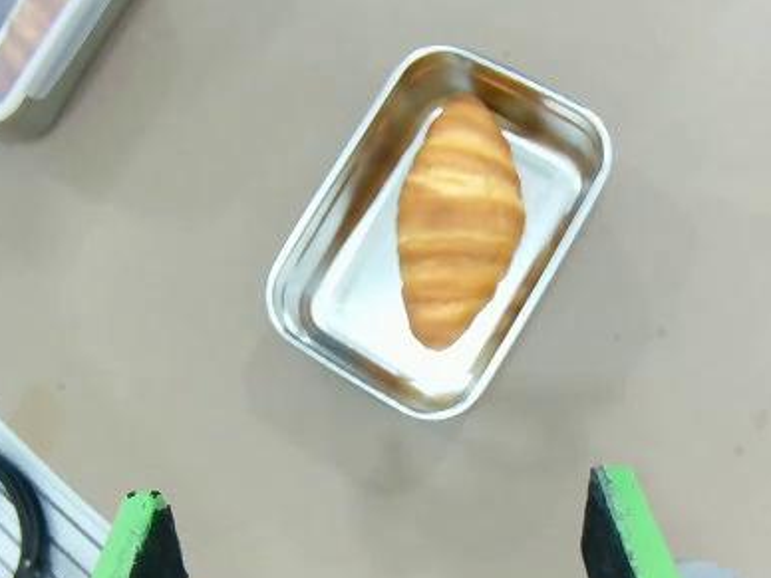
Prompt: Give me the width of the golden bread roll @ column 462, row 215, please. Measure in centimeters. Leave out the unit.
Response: 6.8

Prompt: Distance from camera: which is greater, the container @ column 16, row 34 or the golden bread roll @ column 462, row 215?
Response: container

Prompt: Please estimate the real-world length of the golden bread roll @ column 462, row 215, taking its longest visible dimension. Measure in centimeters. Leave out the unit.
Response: 13.6

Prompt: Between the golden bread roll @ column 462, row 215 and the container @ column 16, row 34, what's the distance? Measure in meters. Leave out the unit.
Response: 0.360

